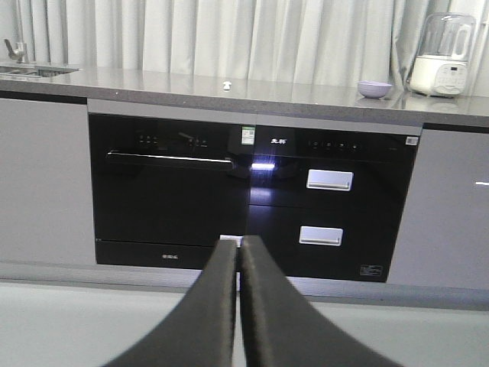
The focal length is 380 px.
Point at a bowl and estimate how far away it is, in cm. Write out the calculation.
Pixel: (374, 89)
Edges: (358, 88), (388, 92)
Size in pixels = sqrt((388 - 358)**2 + (92 - 88)**2) = 30 px
Physical size ~ 11.3 cm
Depth = focal length * physical size / size in pixels = 380 * 11.3 / 30 = 143.1 cm
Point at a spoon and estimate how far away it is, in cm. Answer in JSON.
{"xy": [227, 82], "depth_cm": 159.7}
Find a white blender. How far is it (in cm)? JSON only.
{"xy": [442, 53], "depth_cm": 173.9}
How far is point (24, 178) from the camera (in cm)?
138.7
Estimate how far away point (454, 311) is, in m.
1.581
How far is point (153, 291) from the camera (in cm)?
156.1
